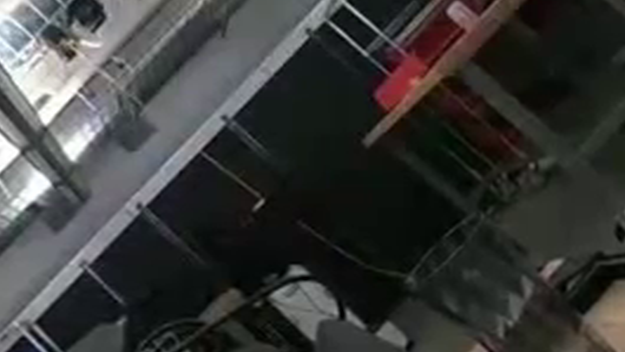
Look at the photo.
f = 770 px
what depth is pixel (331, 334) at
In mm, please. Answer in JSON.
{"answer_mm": 102}
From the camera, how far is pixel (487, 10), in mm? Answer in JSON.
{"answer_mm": 3047}
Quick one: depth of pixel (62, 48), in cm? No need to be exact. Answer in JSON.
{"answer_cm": 377}
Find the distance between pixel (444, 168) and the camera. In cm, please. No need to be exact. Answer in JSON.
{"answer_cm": 367}
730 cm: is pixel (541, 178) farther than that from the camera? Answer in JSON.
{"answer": false}
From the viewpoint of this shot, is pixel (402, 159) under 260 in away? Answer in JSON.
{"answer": true}
